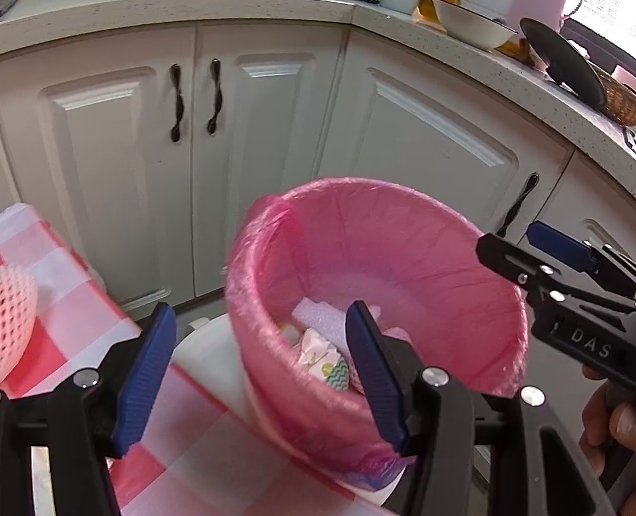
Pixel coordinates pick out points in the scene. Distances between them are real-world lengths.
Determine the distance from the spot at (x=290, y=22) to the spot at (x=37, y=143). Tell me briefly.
I get 43.4 cm.

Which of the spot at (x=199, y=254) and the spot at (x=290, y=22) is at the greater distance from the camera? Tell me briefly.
The spot at (x=199, y=254) is the more distant one.

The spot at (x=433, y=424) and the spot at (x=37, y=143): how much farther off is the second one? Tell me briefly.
Depth difference is 27.5 cm.

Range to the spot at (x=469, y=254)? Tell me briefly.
The camera is 32.7 cm from the spot at (x=469, y=254).

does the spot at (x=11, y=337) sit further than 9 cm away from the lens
yes

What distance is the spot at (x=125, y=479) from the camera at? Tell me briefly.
I'd say 17.1 cm.

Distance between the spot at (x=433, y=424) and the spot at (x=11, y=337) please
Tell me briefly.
Somewhere around 25.8 cm.

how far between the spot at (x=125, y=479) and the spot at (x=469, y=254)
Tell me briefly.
Roughly 34.5 cm.

